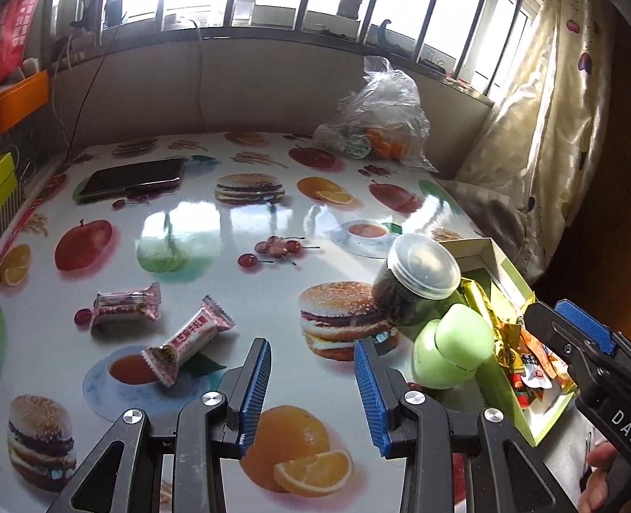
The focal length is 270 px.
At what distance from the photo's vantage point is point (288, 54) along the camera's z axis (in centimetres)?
43.4

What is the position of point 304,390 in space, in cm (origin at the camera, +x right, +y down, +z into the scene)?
(-0.8, 9.8, 18.4)

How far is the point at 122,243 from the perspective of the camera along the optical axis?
241 mm

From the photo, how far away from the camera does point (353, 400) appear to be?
185mm

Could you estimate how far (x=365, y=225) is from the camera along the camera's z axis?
341 mm

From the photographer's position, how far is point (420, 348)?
19.7 centimetres

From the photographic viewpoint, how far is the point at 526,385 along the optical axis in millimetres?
189

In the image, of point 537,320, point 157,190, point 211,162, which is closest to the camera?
point 537,320

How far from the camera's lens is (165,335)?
18.8cm

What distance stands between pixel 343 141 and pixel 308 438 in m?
0.467

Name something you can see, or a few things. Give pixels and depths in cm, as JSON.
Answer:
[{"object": "table", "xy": [206, 222], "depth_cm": 28.7}]

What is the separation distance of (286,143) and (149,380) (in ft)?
1.454

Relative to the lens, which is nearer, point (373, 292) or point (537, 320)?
point (537, 320)

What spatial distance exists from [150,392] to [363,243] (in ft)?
0.866

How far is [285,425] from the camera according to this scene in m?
0.162

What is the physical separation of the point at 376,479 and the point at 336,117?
520 mm

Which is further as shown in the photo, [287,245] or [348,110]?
[348,110]

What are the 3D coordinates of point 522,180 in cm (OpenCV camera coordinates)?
(56.5, -22.1, 56.8)
